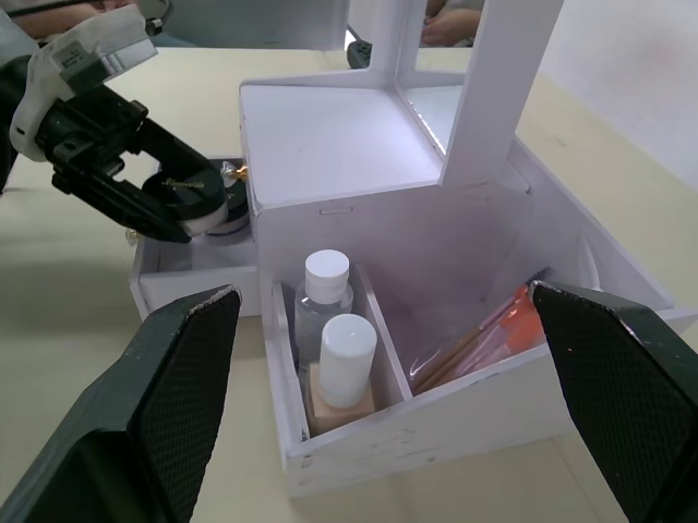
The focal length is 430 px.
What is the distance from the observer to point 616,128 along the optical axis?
67.3 cm

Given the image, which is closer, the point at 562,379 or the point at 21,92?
the point at 562,379

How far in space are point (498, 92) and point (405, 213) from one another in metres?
0.092

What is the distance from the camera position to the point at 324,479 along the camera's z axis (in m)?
0.241

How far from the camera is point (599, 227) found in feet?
0.830

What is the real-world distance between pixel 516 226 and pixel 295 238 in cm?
16.1

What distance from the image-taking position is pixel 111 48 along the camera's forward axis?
222mm

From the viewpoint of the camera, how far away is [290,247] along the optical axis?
11.04 inches

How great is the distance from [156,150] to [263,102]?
0.093m

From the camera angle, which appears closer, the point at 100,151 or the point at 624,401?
the point at 624,401

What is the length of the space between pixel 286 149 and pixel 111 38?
0.115 meters

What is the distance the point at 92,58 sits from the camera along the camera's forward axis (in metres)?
0.221

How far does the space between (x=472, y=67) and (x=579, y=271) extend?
13.5cm

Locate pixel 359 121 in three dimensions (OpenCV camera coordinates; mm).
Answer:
(6, -106, 335)

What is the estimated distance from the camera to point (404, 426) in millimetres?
211

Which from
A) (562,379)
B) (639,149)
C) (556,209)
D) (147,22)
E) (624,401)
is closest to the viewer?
(624,401)

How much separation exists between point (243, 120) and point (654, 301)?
0.937ft

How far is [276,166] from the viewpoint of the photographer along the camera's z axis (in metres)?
0.277

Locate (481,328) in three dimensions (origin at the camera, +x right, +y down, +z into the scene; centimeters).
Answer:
(8.4, 4.6, 28.0)

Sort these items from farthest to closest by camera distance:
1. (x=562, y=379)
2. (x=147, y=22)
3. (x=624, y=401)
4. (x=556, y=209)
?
(x=556, y=209) → (x=147, y=22) → (x=562, y=379) → (x=624, y=401)

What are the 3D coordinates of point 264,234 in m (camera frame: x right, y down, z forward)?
(-0.055, -0.014, 0.269)

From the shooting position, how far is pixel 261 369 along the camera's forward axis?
30.6 centimetres

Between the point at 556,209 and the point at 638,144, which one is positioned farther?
the point at 638,144
